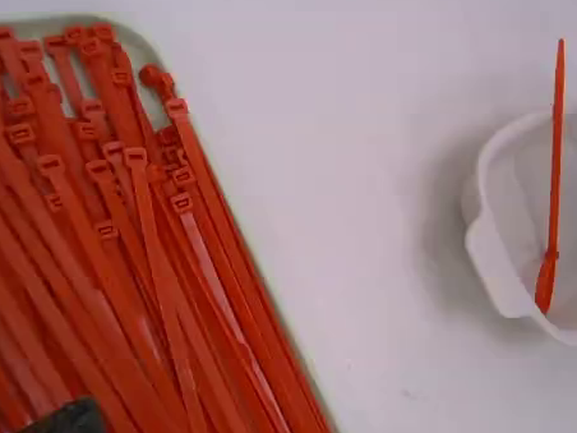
Query: in the picture how much farther away the spot at pixel (539, 206) is than the spot at pixel (114, 249)
Roughly is fine. Say it as you would aloud.
Result: five inches
Query: distance from the tray at (148, 51) to the spot at pixel (539, 206)? Roughly is fine. Say it as you would aloud.
Result: eleven inches
Query: Find the distance between the spot at pixel (344, 72) and the camera. Roughly is fine. Say it as you would aloud.
Result: twelve inches
